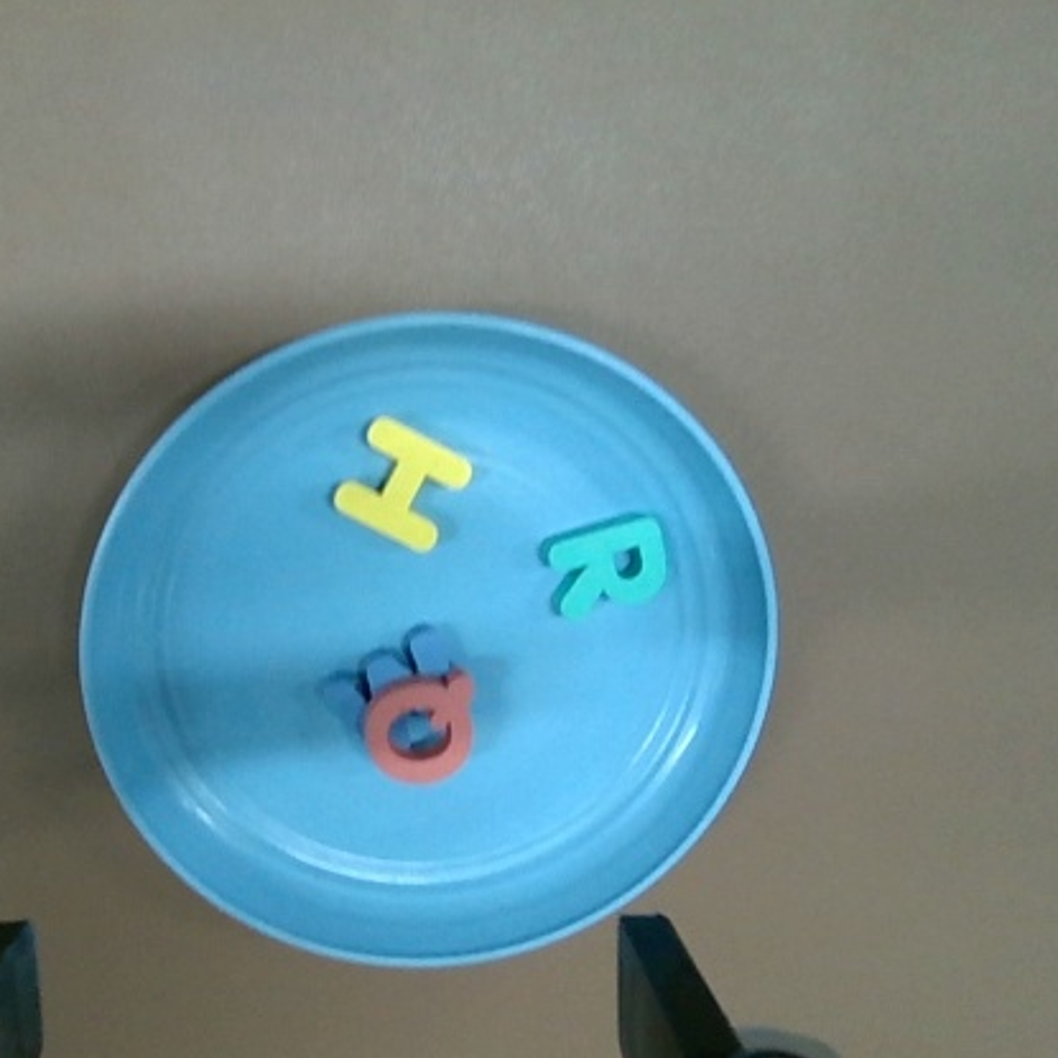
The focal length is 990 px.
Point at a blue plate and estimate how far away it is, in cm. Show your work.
Location: (149, 725)
Edges: (80, 639), (776, 639)
Apparent size = 776 - 80 = 696 px
True size ≈ 19.7 cm
Depth = focal length * true size / apparent size = 990 * 19.7 / 696 = 28.0 cm
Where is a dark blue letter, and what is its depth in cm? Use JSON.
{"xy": [393, 666], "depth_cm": 29.3}
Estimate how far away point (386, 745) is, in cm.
29.1
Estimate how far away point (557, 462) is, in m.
0.28
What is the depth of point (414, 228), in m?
0.27
